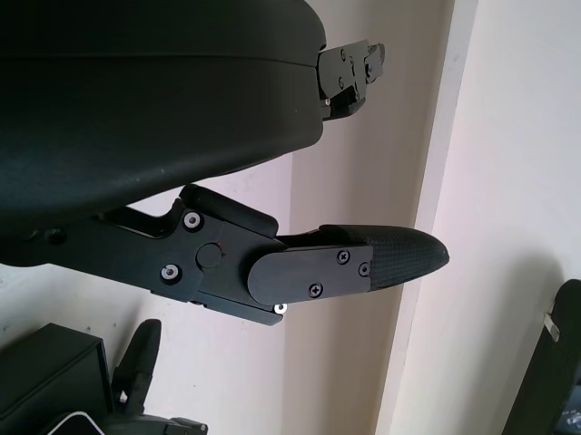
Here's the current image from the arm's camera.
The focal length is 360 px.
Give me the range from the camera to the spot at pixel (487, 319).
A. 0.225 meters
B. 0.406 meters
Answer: B
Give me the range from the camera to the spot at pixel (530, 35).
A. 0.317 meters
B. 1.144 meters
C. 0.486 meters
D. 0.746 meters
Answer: A
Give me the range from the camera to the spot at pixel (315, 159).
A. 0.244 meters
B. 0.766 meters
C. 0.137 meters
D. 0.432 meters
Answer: D
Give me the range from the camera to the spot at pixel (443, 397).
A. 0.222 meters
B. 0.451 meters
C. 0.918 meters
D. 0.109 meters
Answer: B
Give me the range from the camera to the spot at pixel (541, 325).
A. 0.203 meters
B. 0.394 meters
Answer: B
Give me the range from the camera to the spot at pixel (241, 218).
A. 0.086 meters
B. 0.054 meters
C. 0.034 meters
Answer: A
